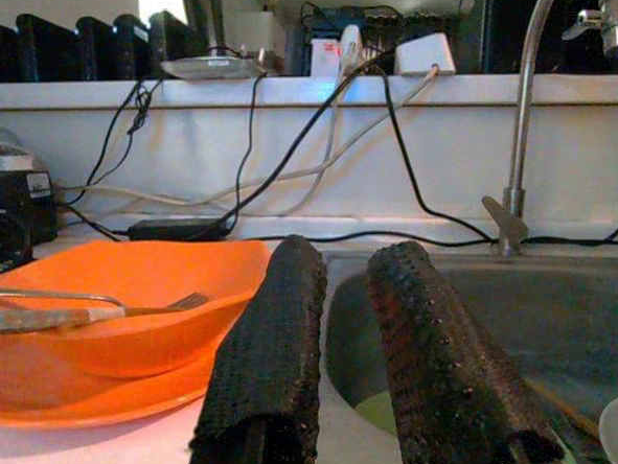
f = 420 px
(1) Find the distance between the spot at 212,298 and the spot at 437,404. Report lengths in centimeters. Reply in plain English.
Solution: A string stretched from the spot at 212,298 to the spot at 437,404 would measure 29 centimeters.
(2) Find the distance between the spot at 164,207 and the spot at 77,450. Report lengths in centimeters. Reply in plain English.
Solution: A string stretched from the spot at 164,207 to the spot at 77,450 would measure 47 centimeters.
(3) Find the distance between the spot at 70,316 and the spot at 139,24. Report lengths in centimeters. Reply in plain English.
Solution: A string stretched from the spot at 70,316 to the spot at 139,24 would measure 61 centimeters.
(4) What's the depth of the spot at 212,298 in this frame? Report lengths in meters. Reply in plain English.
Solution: The distance between the lens and the spot at 212,298 is 0.33 meters.
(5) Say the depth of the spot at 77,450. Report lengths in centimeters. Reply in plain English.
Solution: The depth of the spot at 77,450 is 21 centimeters.
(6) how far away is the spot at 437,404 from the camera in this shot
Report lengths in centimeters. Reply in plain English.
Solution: Looking through the camera, the spot at 437,404 is about 6 centimeters away.
